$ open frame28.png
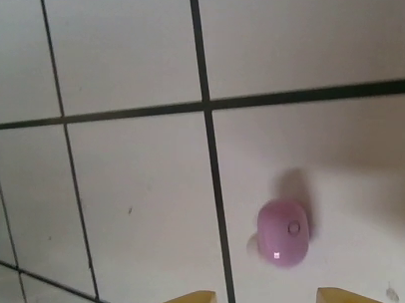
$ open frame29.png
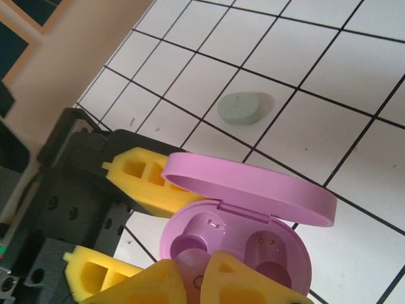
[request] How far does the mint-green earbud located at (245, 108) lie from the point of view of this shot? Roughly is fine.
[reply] 37 centimeters
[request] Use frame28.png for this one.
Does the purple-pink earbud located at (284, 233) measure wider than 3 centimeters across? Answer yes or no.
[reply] No
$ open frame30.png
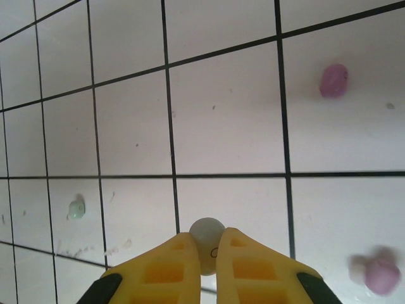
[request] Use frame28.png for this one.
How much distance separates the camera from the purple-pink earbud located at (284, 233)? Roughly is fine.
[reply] 12 centimeters
